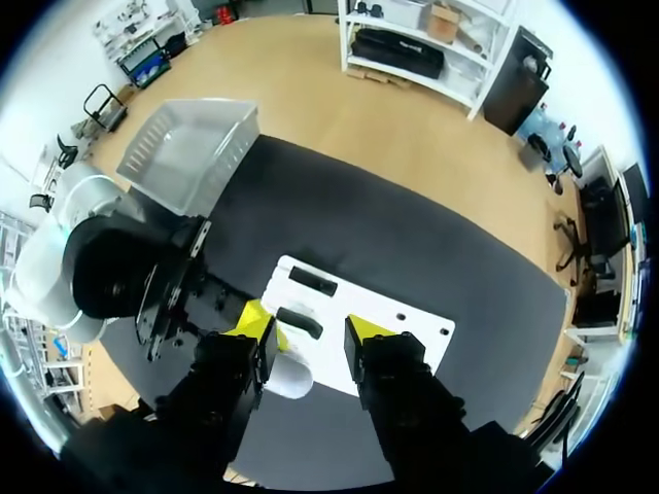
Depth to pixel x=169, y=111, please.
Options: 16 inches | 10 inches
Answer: 16 inches
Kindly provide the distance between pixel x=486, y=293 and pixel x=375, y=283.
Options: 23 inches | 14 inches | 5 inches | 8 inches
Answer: 8 inches
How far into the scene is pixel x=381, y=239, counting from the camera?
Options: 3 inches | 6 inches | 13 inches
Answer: 13 inches
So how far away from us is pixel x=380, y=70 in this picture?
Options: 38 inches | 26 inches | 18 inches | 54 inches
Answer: 54 inches
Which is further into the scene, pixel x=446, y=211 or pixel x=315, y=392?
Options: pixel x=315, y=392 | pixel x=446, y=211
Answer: pixel x=446, y=211
